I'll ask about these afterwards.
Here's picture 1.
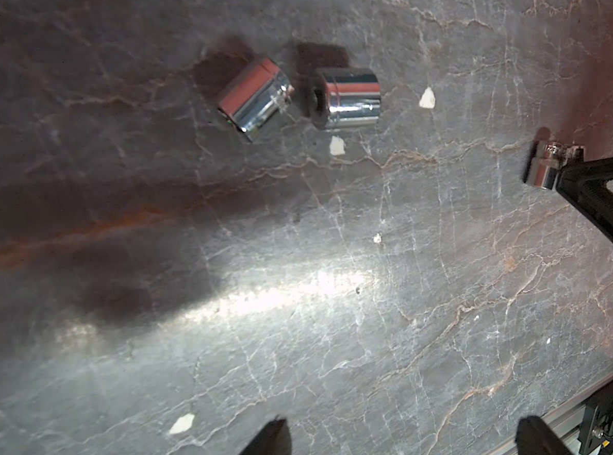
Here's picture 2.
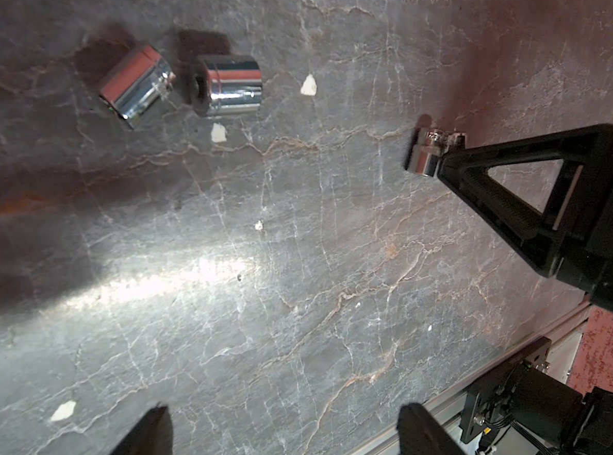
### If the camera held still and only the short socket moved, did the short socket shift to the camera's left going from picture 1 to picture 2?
Yes.

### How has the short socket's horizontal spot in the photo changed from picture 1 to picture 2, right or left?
Left.

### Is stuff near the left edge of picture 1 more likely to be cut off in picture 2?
Yes.

